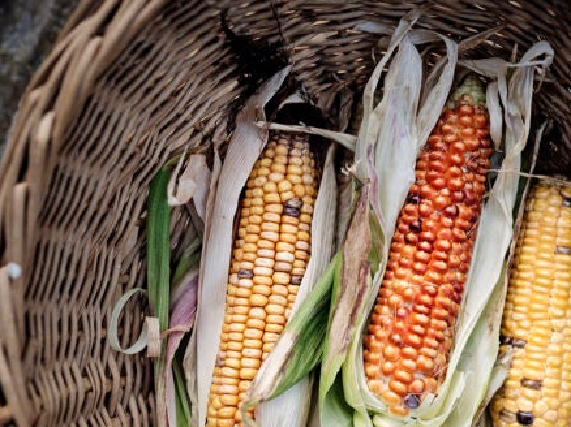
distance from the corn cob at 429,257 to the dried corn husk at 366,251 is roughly 32 millimetres
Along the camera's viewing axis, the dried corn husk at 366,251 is 552 millimetres out.
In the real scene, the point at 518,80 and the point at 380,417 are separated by 193 millimetres, point to point.
